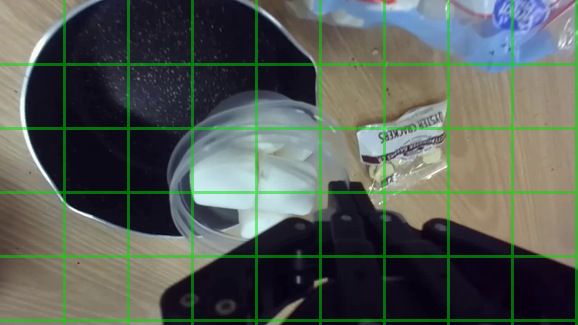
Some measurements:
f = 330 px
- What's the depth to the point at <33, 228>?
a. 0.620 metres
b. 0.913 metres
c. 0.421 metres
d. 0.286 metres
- d.
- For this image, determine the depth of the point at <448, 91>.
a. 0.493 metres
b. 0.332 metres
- b.
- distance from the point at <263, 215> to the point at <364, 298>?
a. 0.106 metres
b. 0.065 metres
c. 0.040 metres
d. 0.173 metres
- a.
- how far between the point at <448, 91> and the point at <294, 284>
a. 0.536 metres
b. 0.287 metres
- b.
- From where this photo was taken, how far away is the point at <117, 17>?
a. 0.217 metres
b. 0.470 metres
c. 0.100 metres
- a.
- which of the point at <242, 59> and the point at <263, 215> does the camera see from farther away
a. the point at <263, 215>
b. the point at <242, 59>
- b.
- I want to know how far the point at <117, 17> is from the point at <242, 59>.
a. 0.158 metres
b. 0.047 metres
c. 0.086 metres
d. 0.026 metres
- c.
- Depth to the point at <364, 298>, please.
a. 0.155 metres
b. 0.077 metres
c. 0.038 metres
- b.
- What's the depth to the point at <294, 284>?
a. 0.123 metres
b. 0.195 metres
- a.
